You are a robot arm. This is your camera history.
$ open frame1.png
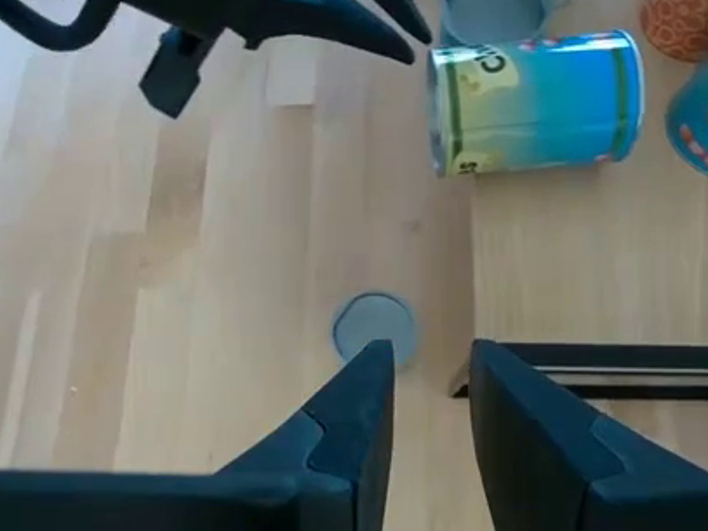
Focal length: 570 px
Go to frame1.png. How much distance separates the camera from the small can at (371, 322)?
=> It's roughly 42.6 centimetres from the lens.
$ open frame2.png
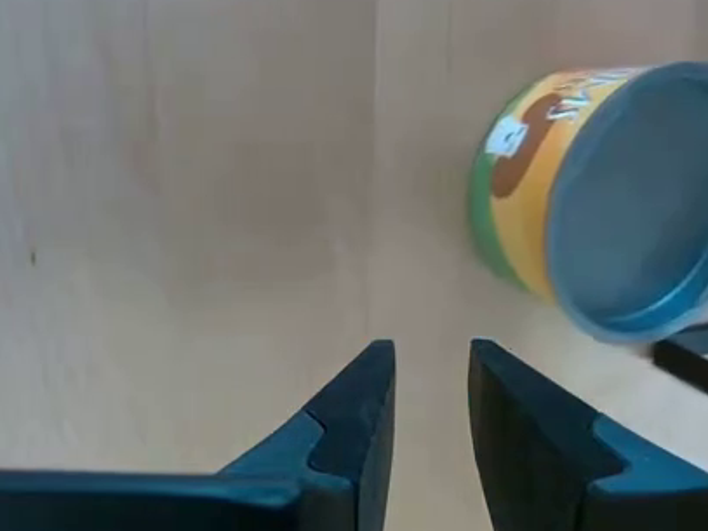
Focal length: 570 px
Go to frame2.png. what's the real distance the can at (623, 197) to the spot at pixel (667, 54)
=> The distance is about 5.9 centimetres.
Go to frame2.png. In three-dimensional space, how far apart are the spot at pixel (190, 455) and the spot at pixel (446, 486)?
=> ~7.9 centimetres
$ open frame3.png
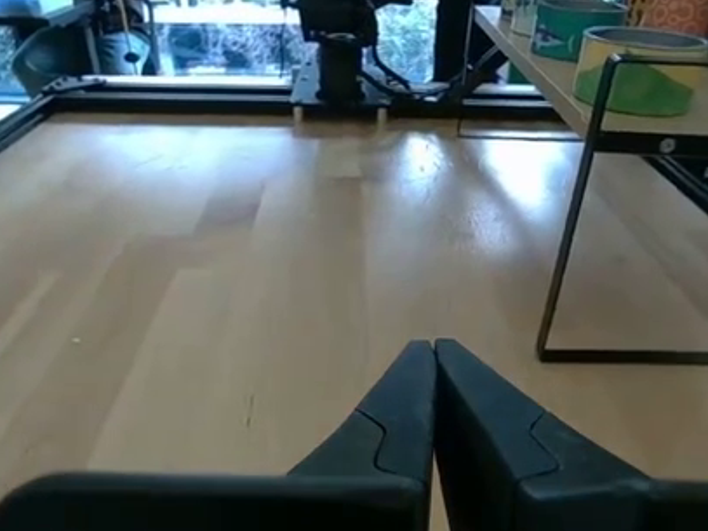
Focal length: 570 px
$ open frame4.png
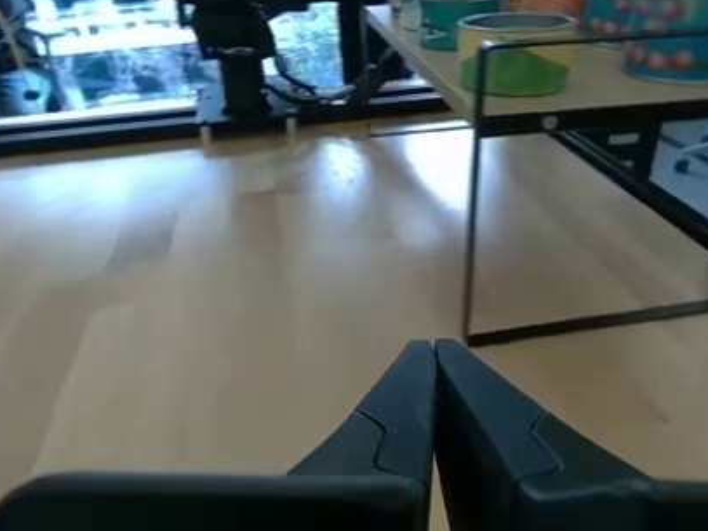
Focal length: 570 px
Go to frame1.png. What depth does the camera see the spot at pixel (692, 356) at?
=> 25.2 centimetres, roughly.
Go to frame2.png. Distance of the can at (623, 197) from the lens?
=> Its depth is about 12.7 centimetres.
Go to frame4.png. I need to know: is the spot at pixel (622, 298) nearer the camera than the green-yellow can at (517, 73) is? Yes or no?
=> no
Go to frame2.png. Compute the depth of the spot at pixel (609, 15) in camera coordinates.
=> 14.5 centimetres from the camera.
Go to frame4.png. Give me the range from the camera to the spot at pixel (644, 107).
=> Somewhere near 29.6 centimetres.
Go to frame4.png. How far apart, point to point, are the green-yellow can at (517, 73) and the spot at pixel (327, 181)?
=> Close to 31.8 centimetres.
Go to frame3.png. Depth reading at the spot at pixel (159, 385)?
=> Roughly 32.6 centimetres from the viewpoint.
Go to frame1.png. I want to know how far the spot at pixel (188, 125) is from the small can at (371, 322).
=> ~25.9 centimetres
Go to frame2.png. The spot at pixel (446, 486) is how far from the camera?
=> Maybe 17.2 centimetres.
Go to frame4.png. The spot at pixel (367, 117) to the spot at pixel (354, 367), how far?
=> Looks like 50.2 centimetres.
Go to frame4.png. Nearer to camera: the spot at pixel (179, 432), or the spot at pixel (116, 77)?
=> I'd say the spot at pixel (179, 432).
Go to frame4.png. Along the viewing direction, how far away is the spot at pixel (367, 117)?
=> I'd say 77.2 centimetres.
